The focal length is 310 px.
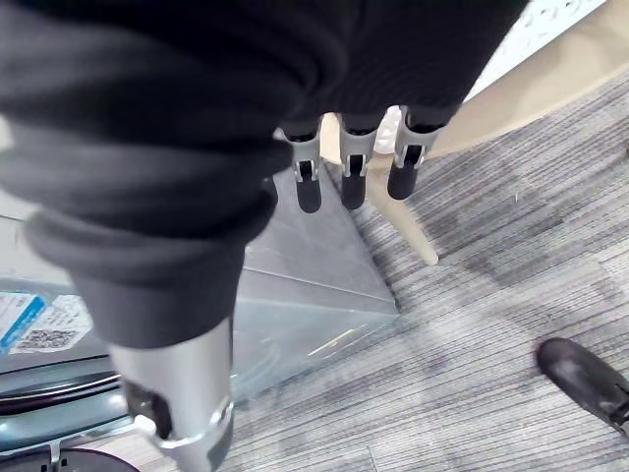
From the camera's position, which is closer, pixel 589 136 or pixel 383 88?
pixel 383 88

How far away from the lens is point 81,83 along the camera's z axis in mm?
39

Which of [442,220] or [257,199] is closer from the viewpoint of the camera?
[257,199]

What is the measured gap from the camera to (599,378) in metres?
0.411

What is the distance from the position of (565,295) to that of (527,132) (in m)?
0.273

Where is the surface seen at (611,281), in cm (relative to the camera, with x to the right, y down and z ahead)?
(44.3, 4.4, 43.9)

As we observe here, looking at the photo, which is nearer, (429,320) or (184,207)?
(184,207)

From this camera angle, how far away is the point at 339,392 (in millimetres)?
602

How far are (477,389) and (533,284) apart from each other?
0.610 feet

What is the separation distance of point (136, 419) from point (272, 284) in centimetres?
23.7

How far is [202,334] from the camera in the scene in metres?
0.069

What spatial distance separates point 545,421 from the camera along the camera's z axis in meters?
0.446

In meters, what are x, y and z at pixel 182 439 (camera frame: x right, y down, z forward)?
(-0.031, 0.049, 0.082)

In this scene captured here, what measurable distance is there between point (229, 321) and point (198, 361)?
11mm

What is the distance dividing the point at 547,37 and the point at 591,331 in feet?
1.509

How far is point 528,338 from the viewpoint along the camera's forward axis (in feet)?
1.552

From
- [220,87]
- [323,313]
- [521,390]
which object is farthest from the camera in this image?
[521,390]

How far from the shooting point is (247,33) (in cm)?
4.2

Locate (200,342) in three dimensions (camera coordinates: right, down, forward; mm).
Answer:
(-22, 20, 69)

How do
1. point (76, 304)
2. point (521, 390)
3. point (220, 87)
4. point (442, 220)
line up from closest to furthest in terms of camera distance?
point (220, 87), point (76, 304), point (521, 390), point (442, 220)

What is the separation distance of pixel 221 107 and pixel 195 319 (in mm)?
41

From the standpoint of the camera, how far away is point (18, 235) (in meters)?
0.158

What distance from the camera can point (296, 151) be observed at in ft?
0.440
